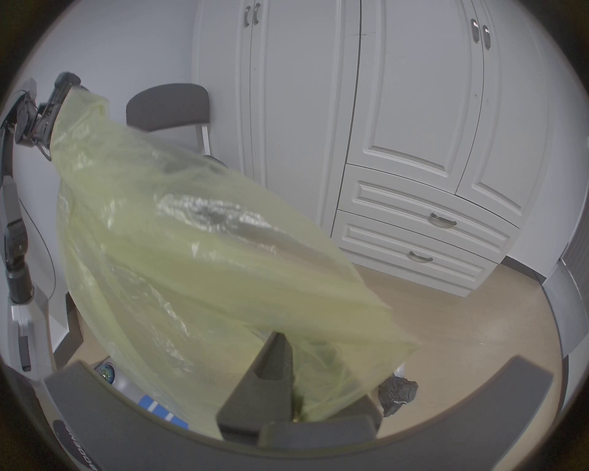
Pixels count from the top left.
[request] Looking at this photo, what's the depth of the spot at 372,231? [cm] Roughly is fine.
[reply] 60
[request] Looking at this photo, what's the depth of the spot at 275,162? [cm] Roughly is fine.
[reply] 62
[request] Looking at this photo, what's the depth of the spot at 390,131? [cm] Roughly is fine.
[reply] 38
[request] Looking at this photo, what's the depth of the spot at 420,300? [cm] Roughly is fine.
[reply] 56
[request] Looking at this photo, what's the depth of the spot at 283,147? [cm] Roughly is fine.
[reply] 56
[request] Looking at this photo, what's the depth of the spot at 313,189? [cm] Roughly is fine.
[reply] 62
